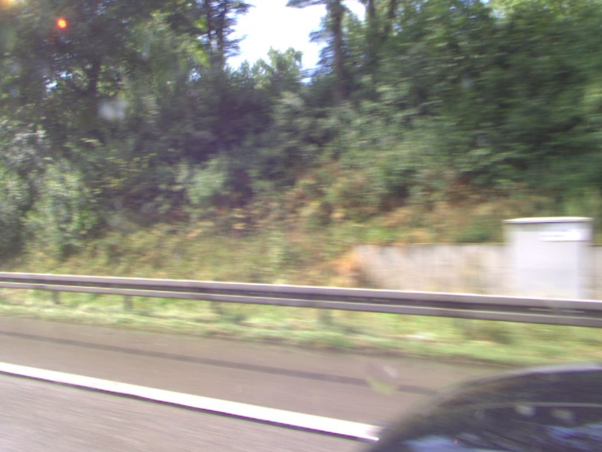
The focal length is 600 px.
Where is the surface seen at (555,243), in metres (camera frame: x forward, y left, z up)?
(9.03, -3.70, -0.24)

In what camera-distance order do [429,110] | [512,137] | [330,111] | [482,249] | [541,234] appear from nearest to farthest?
1. [541,234]
2. [482,249]
3. [512,137]
4. [429,110]
5. [330,111]

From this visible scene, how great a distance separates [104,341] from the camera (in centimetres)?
838

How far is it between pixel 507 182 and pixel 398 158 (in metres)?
2.46

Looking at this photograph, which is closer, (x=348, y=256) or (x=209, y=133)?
(x=348, y=256)

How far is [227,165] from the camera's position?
1551 centimetres

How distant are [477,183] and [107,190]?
10.4m

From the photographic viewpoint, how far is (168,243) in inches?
580

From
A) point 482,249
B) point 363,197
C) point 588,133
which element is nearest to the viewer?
point 482,249

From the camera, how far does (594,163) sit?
1127 cm

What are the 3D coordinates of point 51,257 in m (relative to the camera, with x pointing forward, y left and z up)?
(16.00, 6.91, -0.83)

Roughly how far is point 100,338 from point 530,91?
426 inches

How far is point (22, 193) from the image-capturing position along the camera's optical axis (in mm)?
17658

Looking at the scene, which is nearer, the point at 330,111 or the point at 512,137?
the point at 512,137

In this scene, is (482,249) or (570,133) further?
(570,133)

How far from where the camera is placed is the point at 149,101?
17.0 m

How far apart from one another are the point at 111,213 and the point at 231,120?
4385 mm

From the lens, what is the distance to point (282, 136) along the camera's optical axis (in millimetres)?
15744

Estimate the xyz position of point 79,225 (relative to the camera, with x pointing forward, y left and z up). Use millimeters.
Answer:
(16055, 6128, 24)

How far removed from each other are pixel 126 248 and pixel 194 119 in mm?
4266

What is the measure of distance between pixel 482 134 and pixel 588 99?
2.04 metres

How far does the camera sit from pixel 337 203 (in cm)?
1391

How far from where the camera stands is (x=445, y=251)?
37.2 ft
